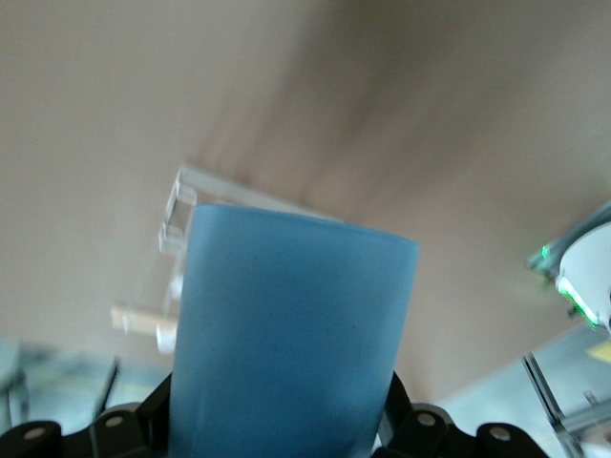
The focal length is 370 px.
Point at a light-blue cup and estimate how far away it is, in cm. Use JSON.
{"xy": [293, 305], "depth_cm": 9.1}
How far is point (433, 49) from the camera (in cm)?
34.6
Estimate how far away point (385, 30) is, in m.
0.333
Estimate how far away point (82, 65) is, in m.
0.346
